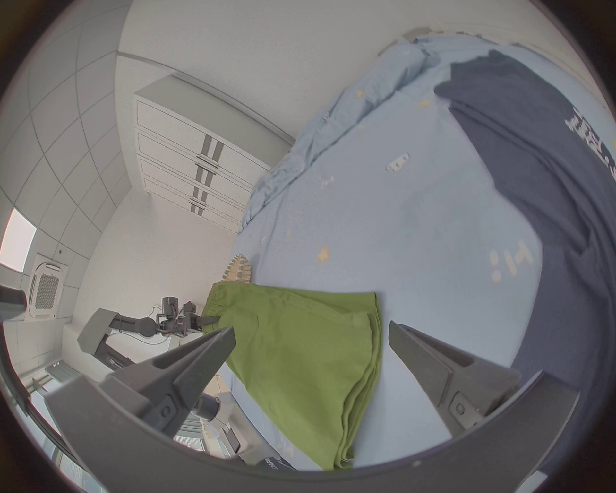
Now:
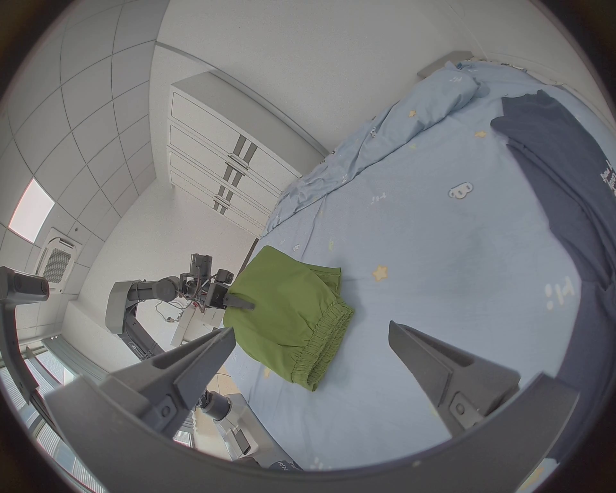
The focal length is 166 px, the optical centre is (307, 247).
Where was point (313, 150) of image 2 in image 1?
[282, 141]
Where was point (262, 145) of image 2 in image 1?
[228, 142]
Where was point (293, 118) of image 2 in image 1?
[258, 111]
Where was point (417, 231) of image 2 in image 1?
[356, 210]
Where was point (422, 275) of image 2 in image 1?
[358, 253]
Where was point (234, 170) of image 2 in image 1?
[205, 171]
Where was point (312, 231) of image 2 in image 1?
[275, 222]
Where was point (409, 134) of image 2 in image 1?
[358, 114]
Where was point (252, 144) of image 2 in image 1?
[219, 143]
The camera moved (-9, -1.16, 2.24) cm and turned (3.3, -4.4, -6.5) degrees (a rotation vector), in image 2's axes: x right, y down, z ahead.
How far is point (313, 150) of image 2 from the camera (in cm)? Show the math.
In image 1: (282, 141)
Lens distortion: too large to triangulate
Depth ≈ 162.0 cm
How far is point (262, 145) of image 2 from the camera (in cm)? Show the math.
In image 1: (228, 142)
Lens distortion: too large to triangulate
Depth ≈ 124.1 cm
